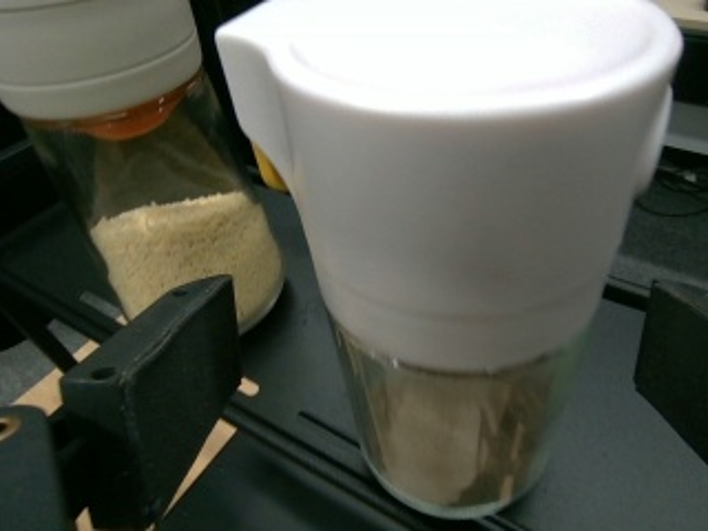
distance the spot at pixel (403, 434) and the spot at pixel (120, 164)
Give it in centimeters. 11
What's nearer the camera in this picture, the spot at pixel (505, 454) or the spot at pixel (704, 140)? spot at pixel (505, 454)
Depth-wise, the spot at pixel (120, 164) or the spot at pixel (43, 23): which comes first? spot at pixel (43, 23)
What distance separates the spot at pixel (282, 257) from the camera, in centimeters? 21
